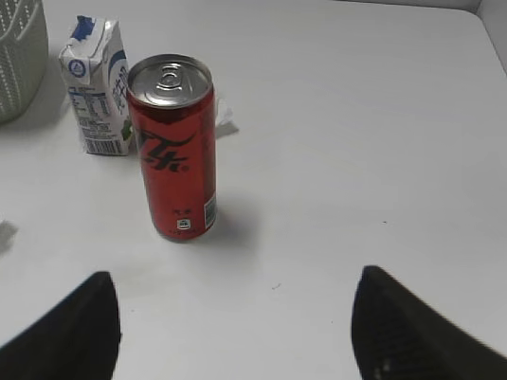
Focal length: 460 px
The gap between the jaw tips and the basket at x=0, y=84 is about 14 inches.
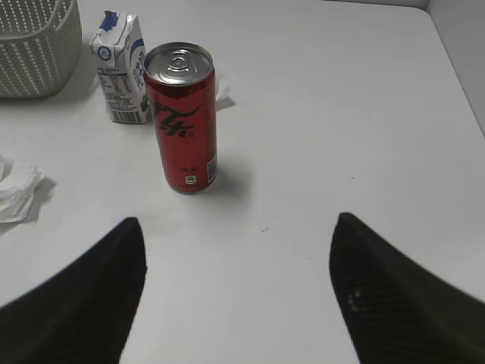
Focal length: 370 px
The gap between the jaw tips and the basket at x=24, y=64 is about 15 inches.
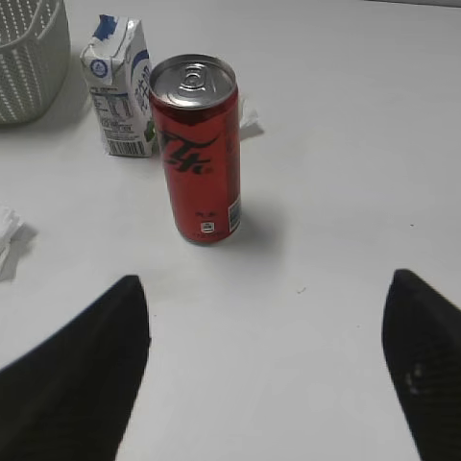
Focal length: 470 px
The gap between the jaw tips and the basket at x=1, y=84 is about 14 inches.
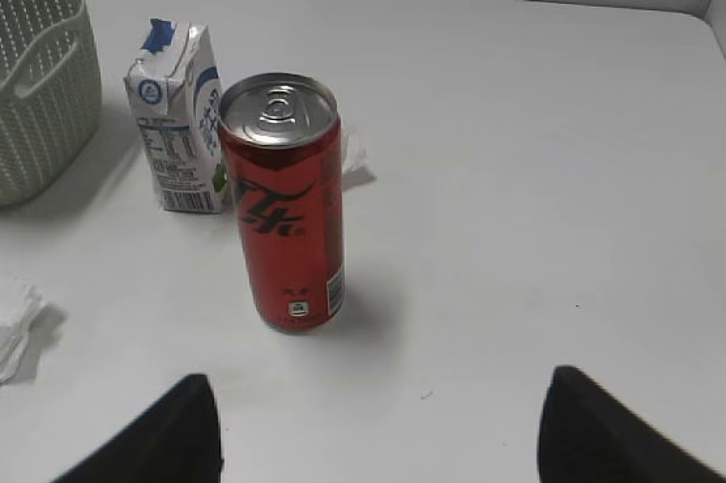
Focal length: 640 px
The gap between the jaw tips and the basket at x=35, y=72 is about 15 inches.
